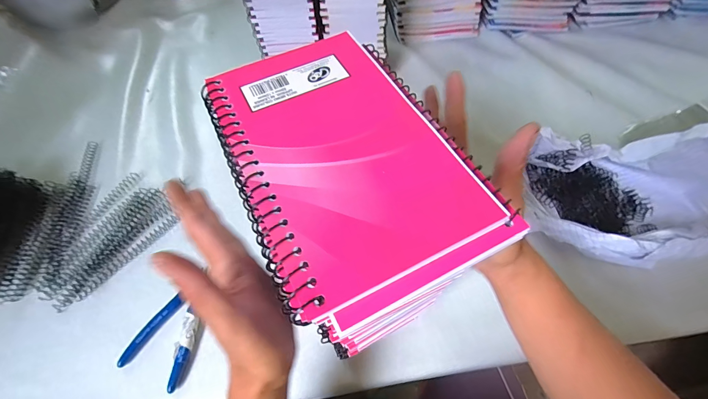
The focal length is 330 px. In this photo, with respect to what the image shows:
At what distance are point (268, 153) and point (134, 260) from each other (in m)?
0.374

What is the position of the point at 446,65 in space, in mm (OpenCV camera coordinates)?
(167, -241, 589)

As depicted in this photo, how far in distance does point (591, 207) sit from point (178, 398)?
20.94 inches

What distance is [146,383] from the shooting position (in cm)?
33.4

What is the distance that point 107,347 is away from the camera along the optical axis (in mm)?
356

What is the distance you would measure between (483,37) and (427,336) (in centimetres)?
56.5

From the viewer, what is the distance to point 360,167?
0.133 meters

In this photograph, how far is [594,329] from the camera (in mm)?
239

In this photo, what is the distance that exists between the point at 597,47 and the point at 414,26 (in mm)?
364

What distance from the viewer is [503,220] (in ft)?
0.394

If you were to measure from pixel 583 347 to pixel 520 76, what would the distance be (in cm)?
49.7

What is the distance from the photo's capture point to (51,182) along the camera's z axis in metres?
0.454

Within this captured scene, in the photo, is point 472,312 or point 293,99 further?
point 472,312

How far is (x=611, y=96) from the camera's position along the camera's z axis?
54.6cm

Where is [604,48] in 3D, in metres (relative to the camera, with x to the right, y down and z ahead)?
(0.488, -0.294, 0.636)

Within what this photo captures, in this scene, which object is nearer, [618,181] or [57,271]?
[57,271]

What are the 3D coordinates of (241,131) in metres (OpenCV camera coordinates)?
(-0.050, -0.030, 0.144)

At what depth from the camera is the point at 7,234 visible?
0.411m

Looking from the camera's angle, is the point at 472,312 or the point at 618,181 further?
the point at 618,181

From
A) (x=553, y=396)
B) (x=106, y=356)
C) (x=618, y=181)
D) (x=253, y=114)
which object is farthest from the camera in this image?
(x=618, y=181)

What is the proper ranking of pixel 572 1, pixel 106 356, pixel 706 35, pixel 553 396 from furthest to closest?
1. pixel 706 35
2. pixel 572 1
3. pixel 106 356
4. pixel 553 396

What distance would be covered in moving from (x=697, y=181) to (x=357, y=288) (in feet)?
1.616

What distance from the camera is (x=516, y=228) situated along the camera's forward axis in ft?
0.405
